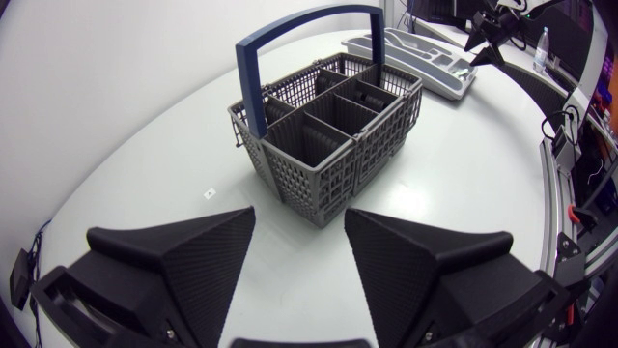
3D dist the basket at 332,159 to the spot at pixel 189,174: 0.277 metres
measured depth of the basket at 332,159: 0.184 metres
sensor-to-spot at pixel 189,174 distance: 0.349 metres
direct distance the spot at pixel 237,124–the spot at pixel 154,319: 0.229 metres
farther from viewpoint the spot at pixel 392,174 vs the spot at pixel 212,281: the spot at pixel 392,174
distance camera to the spot at pixel 154,319: 0.032 metres
depth to the spot at pixel 388,293: 0.062 metres
the spot at pixel 388,293 → the spot at pixel 392,174 length: 0.259 metres
